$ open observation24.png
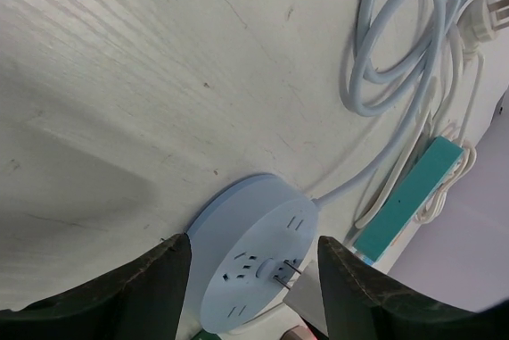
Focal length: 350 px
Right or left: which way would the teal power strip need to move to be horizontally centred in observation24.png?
left
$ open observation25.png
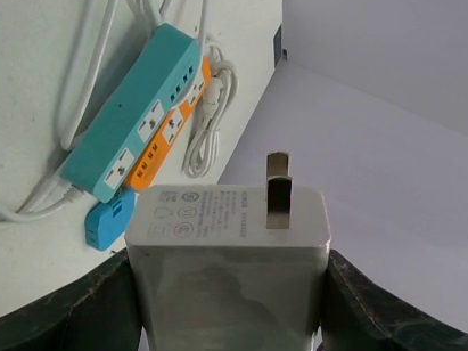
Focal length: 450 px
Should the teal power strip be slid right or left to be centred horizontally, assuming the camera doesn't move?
right
